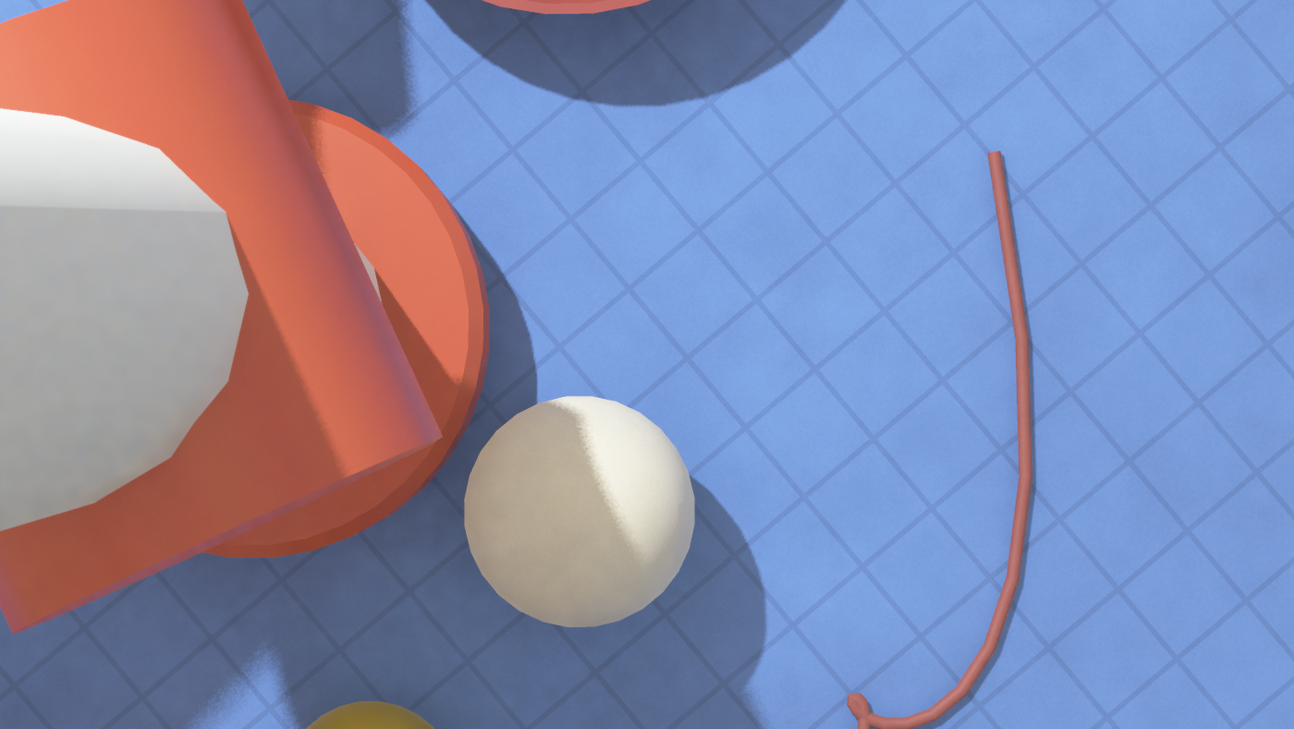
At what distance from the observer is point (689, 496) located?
673mm

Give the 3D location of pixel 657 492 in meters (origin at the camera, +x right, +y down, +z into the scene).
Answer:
(0.003, 0.036, 0.659)

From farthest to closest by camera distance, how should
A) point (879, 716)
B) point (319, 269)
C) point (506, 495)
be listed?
point (879, 716) → point (506, 495) → point (319, 269)

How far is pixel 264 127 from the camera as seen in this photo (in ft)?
1.634

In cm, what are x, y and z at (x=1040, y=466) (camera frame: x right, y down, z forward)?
(11.9, 3.1, 71.6)

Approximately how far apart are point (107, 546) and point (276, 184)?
0.083m

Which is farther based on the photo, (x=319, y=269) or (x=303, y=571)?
(x=303, y=571)

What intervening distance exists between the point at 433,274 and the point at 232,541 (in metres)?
0.096

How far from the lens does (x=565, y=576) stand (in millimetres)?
654

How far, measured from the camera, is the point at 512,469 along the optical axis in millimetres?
658

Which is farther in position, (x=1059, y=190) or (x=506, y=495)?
(x=1059, y=190)

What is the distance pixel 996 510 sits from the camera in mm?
716

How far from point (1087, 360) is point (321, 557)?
240 millimetres

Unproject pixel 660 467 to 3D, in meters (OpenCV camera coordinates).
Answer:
(0.004, 0.029, 0.663)

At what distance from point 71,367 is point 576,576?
279 mm

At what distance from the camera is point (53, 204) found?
15.50 inches

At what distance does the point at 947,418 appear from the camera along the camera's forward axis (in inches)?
28.19

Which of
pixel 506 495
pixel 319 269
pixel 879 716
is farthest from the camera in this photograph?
pixel 879 716

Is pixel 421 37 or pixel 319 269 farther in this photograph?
pixel 421 37

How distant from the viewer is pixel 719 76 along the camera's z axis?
71.7cm

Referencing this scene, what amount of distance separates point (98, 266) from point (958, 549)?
14.60 inches

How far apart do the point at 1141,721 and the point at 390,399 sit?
314mm

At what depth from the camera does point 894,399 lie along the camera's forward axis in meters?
0.716
